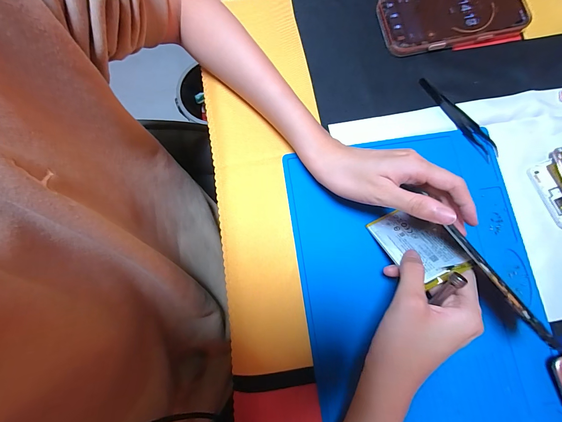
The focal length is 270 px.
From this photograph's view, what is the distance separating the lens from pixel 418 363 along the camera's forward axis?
0.193 m

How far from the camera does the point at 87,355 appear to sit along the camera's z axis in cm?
19.6

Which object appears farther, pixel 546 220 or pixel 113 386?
pixel 546 220

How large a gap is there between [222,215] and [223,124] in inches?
4.16

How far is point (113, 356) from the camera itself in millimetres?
229

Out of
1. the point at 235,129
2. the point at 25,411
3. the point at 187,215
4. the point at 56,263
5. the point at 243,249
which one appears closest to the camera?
the point at 25,411

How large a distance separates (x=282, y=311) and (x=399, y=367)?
0.380 ft

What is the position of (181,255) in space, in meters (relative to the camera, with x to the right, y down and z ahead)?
(-0.128, 0.057, 0.349)

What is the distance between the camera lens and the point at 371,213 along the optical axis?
285 mm

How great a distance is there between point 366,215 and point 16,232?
279 mm

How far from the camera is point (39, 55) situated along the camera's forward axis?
178mm

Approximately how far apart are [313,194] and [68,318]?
23.0 centimetres

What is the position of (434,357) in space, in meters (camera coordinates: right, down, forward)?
(0.112, 0.106, 0.197)

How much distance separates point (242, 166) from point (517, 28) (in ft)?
1.164

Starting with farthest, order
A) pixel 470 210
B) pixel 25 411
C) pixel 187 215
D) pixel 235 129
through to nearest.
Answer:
pixel 187 215, pixel 235 129, pixel 470 210, pixel 25 411

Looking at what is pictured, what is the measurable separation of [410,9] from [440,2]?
36mm

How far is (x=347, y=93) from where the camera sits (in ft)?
1.039

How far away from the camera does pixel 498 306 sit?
0.845ft

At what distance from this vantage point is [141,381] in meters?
0.272

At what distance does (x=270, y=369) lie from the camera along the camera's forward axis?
258mm

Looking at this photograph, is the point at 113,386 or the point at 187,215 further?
the point at 187,215

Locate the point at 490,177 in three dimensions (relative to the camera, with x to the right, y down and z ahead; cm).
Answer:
(22.5, -3.6, 29.1)

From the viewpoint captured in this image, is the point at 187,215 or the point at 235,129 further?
the point at 187,215
